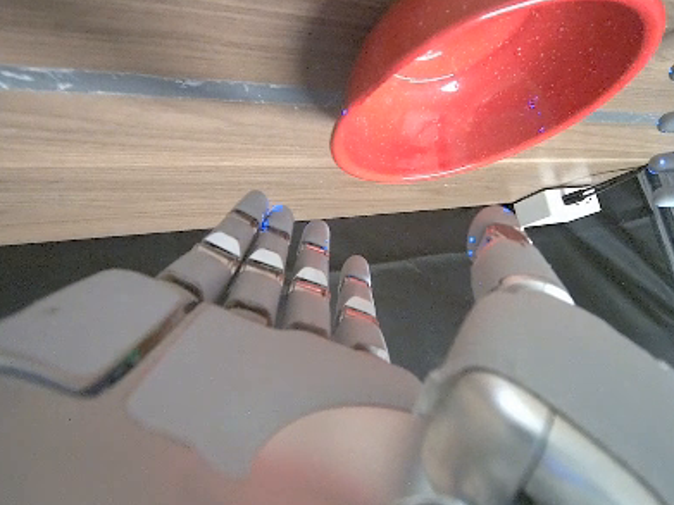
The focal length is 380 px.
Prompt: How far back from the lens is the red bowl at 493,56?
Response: About 10 in

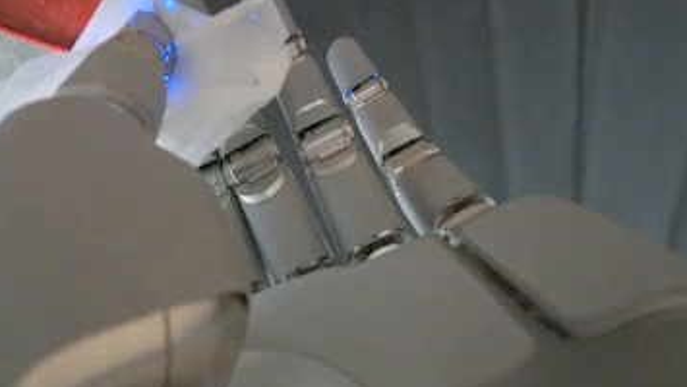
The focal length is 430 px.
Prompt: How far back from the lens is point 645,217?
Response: About 24 in

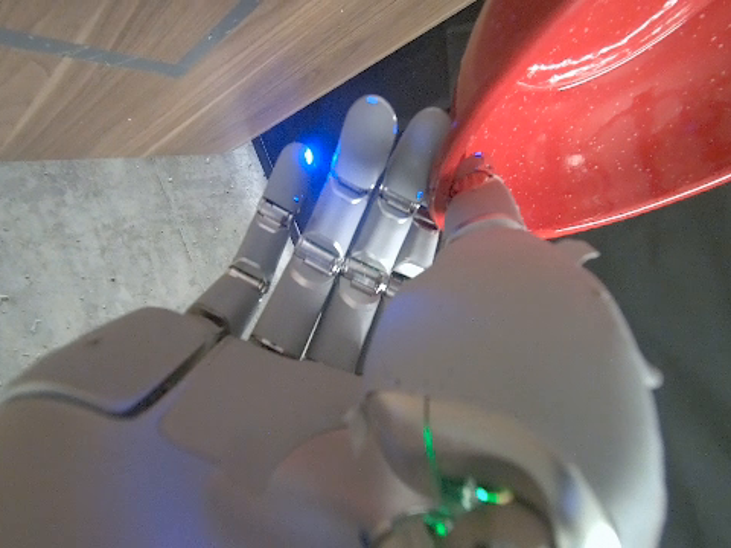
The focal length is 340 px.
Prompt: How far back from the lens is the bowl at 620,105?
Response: About 6 in

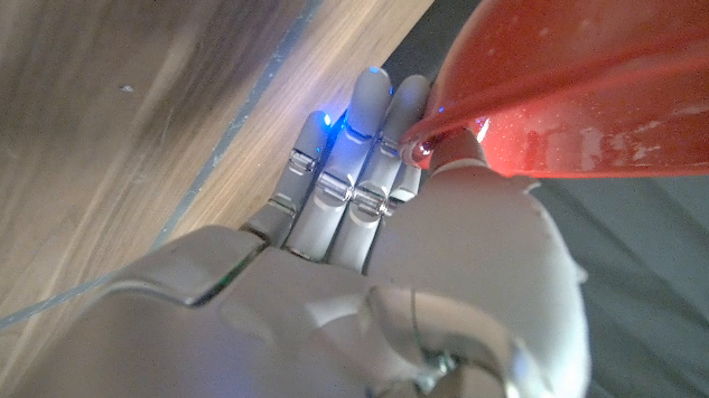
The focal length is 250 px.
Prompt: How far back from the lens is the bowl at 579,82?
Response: About 2 in

